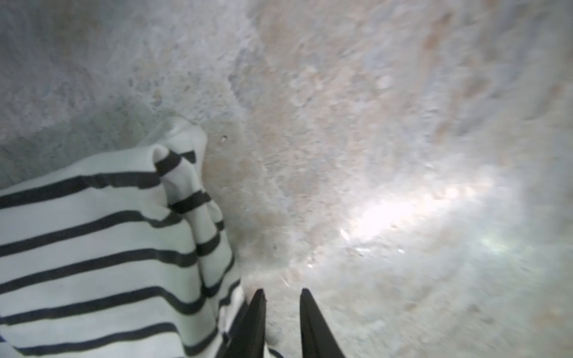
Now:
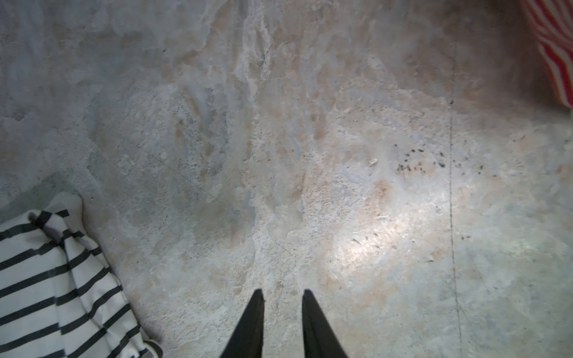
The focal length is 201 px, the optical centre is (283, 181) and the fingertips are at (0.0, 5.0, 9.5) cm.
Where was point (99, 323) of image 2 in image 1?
[223, 328]
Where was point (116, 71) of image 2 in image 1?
out of view
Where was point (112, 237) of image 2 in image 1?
[243, 206]
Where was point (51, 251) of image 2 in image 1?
[180, 225]
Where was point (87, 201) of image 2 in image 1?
[215, 141]
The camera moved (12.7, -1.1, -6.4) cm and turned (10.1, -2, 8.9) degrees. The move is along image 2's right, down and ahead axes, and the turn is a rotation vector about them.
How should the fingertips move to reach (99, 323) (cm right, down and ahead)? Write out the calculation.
Same point in image 1: (223, 328)
Lens distortion: small
Without the rotation = (223, 328) rotated by (-10.1, 2, -8.9) degrees = (251, 398)
Parallax in x = 251 − 99 = 152 px
Pixels from centre = 251 − 283 = -32 px
Depth = (focal length × move right − pixels from centre × move ahead) ÷ parallax = (201 × 12.7 − (-32) × (-6.4)) ÷ 152 = (2552.7 − 204.8) ÷ 152 = 2347.9 ÷ 152 = 15.4 cm
Right of the camera ≈ -14.2 cm
Down from the camera ≈ 10.2 cm
From the fingertips = (right, down, depth) − fingertips = (-14.2, 10.2, 15.4) − (0.0, 5.0, 9.5) = (-14.2, 5.2, 5.9) cm
Between the fingers? no
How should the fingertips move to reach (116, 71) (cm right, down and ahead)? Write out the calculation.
Same point in image 1: out of view, so can't triangulate
Depth ≈ 14.0 cm
Right of the camera ≈ -11.6 cm
Down from the camera ≈ -7.2 cm
From the fingertips = (right, down, depth) − fingertips = (-11.6, -7.2, 14.0) − (0.0, 5.0, 9.5) = (-11.6, -12.2, 4.5) cm
Between the fingers? no
